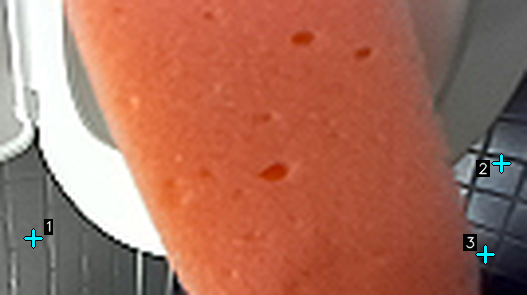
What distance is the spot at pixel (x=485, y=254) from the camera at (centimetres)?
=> 50.3
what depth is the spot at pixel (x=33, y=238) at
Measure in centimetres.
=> 73.8
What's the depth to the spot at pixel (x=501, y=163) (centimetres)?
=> 48.4
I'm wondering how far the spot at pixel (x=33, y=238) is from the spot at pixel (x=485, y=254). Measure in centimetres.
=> 87.5
